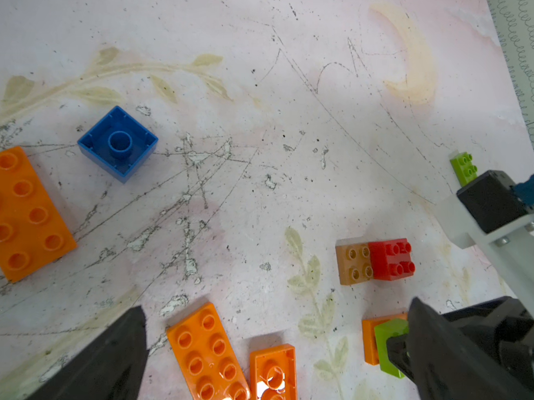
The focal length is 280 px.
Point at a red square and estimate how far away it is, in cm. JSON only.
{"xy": [391, 262], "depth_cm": 24.4}
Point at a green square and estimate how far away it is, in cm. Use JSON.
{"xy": [394, 327], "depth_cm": 23.1}
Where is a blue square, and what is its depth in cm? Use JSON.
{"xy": [117, 144], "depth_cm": 17.4}
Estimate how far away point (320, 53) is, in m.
0.308
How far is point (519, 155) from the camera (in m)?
0.489
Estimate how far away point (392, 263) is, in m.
0.244
